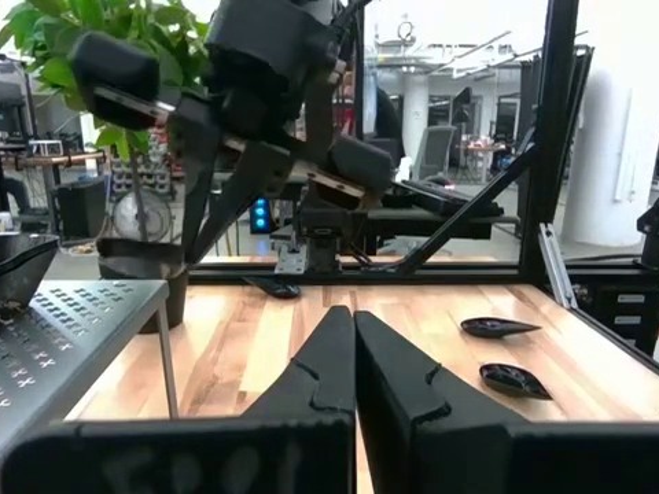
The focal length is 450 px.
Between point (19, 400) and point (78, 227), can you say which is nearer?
point (19, 400)

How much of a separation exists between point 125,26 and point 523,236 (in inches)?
26.78

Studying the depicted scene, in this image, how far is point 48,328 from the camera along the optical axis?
0.840ft

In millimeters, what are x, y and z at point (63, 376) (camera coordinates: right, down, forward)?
(-126, 62, 206)

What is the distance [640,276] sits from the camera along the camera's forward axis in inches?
33.56

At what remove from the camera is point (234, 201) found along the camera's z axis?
0.853ft

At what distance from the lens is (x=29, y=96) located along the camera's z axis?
3.811 metres

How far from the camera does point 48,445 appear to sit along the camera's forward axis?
1.36 inches

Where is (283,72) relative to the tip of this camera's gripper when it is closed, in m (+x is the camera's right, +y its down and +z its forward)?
(-0.031, -0.111, 0.121)

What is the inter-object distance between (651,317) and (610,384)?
20.58 inches

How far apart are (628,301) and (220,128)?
0.899 metres

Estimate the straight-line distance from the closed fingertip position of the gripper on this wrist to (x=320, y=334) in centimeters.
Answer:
2.2

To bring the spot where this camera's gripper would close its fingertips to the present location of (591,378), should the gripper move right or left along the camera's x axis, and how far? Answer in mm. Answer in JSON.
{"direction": "right", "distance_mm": 283}

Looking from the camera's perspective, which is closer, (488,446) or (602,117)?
(488,446)

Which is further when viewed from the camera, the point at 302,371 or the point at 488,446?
the point at 302,371

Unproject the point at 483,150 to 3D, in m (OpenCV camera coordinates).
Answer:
(1.326, -0.833, 3.868)

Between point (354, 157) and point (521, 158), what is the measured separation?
572 mm

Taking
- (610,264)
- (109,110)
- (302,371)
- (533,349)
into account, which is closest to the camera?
(302,371)

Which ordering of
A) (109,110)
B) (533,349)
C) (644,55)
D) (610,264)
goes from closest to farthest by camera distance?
1. (109,110)
2. (533,349)
3. (610,264)
4. (644,55)

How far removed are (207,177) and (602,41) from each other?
13.358 feet

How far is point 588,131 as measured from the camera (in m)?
3.502

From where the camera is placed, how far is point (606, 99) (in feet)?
11.225

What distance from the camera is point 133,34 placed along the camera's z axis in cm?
45.5

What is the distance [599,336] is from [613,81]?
358.8 cm

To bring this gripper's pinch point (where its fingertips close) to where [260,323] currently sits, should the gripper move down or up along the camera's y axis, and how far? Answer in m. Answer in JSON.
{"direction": "down", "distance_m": 0.088}

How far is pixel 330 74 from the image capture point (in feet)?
0.818

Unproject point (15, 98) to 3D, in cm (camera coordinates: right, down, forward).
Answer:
(-268.8, -127.6, 370.1)
